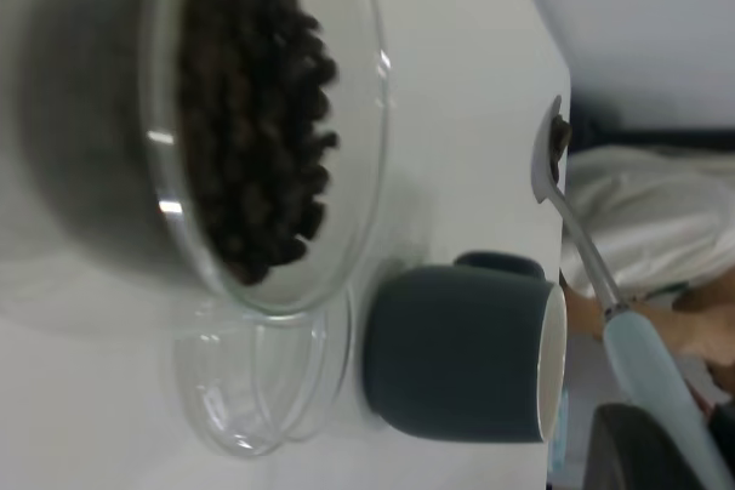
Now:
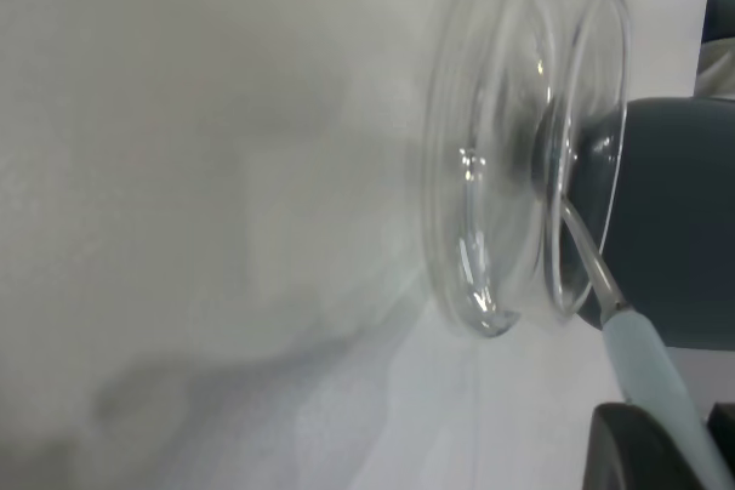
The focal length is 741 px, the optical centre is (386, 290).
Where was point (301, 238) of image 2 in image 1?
[102, 441]
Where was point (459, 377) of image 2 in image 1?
out of view
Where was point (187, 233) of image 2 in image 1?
[22, 459]
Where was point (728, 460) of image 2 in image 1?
on the gripper
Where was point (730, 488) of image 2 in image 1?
on the gripper
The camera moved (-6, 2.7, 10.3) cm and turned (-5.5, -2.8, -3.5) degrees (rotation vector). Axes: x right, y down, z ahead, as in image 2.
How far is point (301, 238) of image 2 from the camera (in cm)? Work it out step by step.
Same point in image 1: (102, 441)
Lens distortion: small
Corrected for the turn = (102, 441) rotated by (5.5, 2.8, 3.5) degrees = (140, 350)
Disparity in x = 140 - 301 = -161 px
Pixels from centre = 140 - 386 = -246 px
Depth = (focal length * move right - pixels from centre * move ahead) / disparity = (741 * (-6) - (-246) * 10.3) / (-161) = (-4446 - (-2533.8)) / (-161) = -1912.2 / (-161) = 11.9 cm
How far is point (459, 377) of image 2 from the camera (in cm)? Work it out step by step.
Same point in image 1: out of view, so can't triangulate
Depth by eye ≈ 21.5 cm
